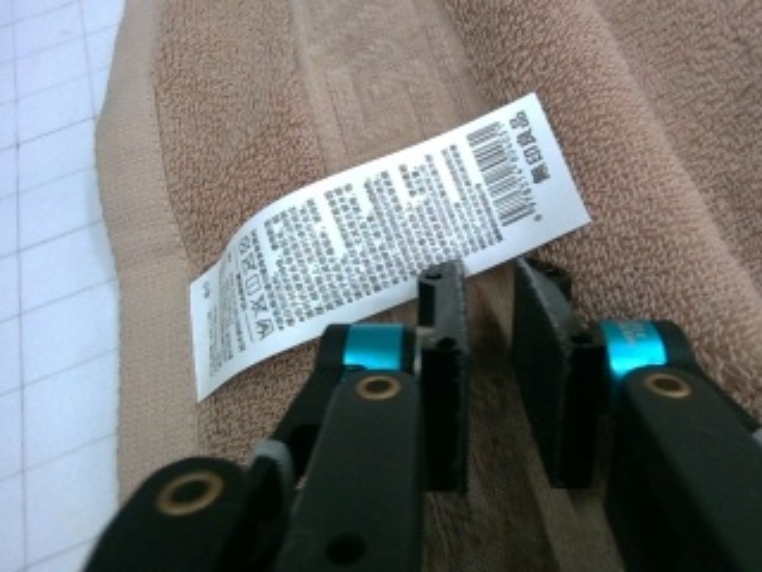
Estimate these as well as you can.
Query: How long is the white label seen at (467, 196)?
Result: 3.5 inches
